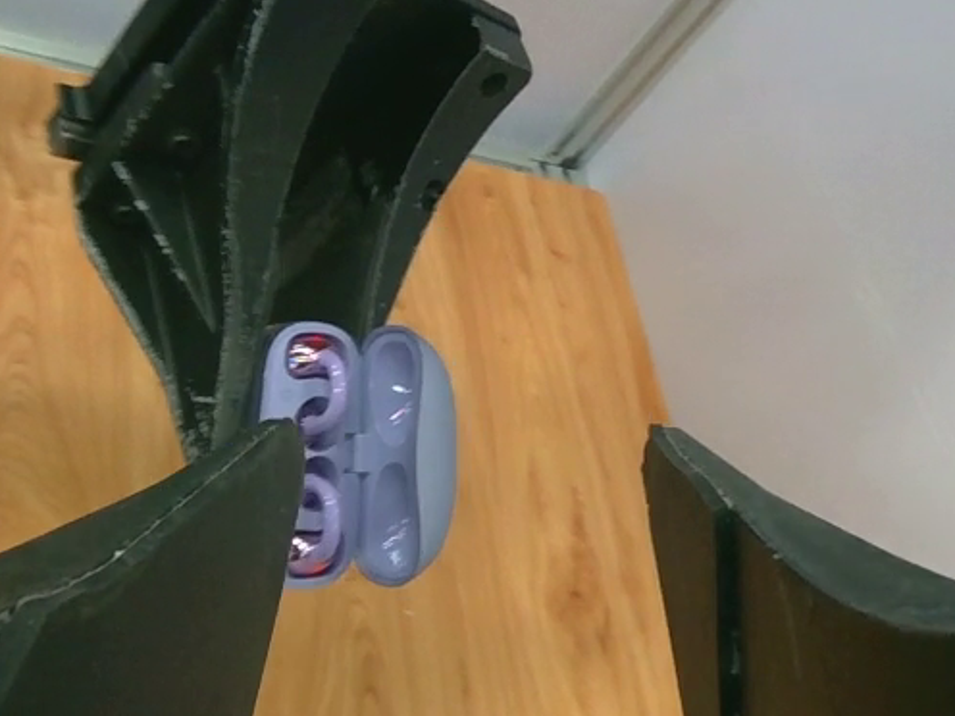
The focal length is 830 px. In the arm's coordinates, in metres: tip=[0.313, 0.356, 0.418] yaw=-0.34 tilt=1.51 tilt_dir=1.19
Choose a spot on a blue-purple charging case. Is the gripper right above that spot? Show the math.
Blue-purple charging case: pixel (386, 457)
Where the gripper would land: (352, 546)
Offset right in the image ≈ 0.002 m
Offset up in the image ≈ 0.020 m
Image right, in the arm's axes = (cos(yaw), sin(yaw)) = (cos(-0.34), sin(-0.34)) = (0.943, -0.333)
Image up, in the arm's axes = (-sin(yaw), cos(yaw)) = (0.333, 0.943)
Move = offset right · image right + offset up · image up = 0.002 · (0.943, -0.333) + 0.020 · (0.333, 0.943) = (0.009, 0.018) m
Goal = tip + move = (0.313, 0.356) + (0.009, 0.018) = (0.322, 0.374) m
Distance to move = √(0.009² + 0.018²) = 0.02012 m
Lined up (within 0.02 m)? 0.02012 ≥ 0.02, so no
